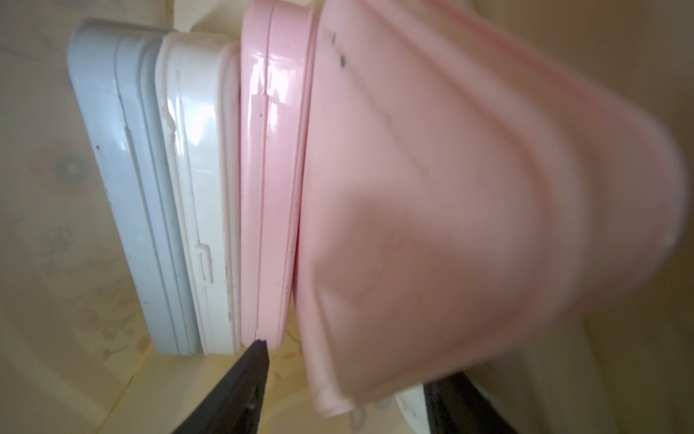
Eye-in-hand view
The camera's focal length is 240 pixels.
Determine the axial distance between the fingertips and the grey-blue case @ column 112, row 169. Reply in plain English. About 4.3 centimetres.
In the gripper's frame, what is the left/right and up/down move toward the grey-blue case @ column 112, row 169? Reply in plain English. Roughly 10.5 centimetres to the left and 5.6 centimetres up.
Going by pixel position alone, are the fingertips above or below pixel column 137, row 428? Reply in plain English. The fingertips appear above pixel column 137, row 428 in the image.
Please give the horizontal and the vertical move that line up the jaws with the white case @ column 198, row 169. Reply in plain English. Approximately 6.6 centimetres to the left and 5.6 centimetres up.
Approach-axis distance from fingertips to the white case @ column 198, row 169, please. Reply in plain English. I'd say 4.2 centimetres.
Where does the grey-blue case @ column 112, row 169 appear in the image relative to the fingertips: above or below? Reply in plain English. In the image, the grey-blue case @ column 112, row 169 is above the fingertips.
